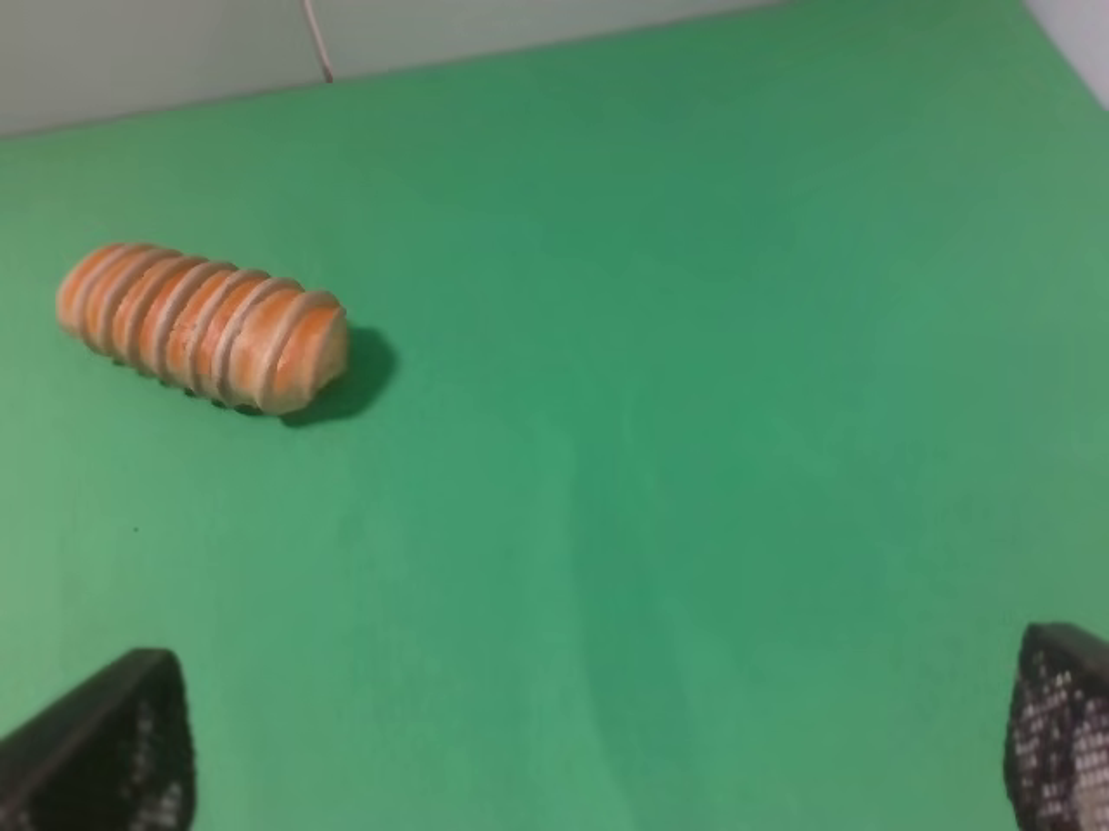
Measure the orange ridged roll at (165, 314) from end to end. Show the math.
Real size ≈ 13.7 cm
Edges: (63, 284), (346, 368)
Apparent size = √((346 − 63)² + (368 − 284)²) = 295 px
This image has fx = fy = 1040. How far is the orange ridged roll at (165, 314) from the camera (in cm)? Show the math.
Depth = focal length × real size ÷ apparent size = 1040 × 13.7 ÷ 295 = 48.3 cm
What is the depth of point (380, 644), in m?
0.39
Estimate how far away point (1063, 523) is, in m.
0.39
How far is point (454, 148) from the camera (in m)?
0.58
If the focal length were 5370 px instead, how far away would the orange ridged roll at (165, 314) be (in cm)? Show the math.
Depth = focal length × real size ÷ apparent size = 5370 × 13.7 ÷ 295 = 249.4 cm
